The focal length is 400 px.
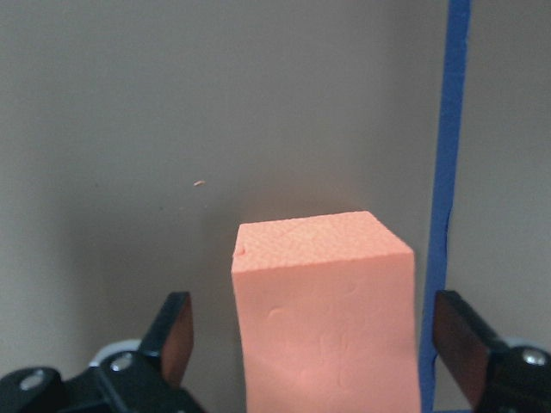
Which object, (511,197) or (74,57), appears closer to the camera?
(74,57)

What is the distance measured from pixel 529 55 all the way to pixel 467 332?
0.132 m

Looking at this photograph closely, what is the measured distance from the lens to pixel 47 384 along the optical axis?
0.305 feet

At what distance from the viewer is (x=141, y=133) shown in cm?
17.5

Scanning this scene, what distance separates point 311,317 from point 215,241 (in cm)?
7.3

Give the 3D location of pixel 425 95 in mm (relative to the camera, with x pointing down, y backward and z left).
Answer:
(-49, -178, -63)

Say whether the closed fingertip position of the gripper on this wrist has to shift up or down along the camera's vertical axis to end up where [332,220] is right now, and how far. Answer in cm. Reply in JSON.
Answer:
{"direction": "up", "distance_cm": 3.2}

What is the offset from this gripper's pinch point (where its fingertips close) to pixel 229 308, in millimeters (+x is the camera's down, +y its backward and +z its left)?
(11, -34, 37)

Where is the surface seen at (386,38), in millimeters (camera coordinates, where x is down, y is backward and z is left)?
(-72, -172, -44)

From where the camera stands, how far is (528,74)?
0.178m

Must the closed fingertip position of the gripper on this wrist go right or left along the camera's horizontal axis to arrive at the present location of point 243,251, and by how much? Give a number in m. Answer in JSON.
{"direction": "left", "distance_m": 0.026}

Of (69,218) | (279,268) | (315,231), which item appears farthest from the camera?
(69,218)

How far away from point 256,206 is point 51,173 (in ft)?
0.300

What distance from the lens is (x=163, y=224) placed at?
0.602ft

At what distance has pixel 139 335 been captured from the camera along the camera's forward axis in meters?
0.194

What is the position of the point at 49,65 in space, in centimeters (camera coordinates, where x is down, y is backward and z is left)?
(-5.8, -16.8, 9.8)

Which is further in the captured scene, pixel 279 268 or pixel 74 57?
pixel 74 57

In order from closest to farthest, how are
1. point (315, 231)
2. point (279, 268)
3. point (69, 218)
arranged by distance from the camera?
point (279, 268)
point (315, 231)
point (69, 218)

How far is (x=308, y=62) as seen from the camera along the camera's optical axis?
17.3 centimetres

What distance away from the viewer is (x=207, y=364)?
0.199m

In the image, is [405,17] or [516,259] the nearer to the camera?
[405,17]

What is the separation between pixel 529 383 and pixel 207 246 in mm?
134

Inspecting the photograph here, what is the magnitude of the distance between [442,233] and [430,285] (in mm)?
26

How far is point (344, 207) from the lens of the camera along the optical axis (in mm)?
186

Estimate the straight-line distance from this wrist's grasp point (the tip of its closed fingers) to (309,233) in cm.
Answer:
2.7

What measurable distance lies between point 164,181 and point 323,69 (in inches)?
3.36

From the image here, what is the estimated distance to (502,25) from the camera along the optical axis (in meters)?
0.174
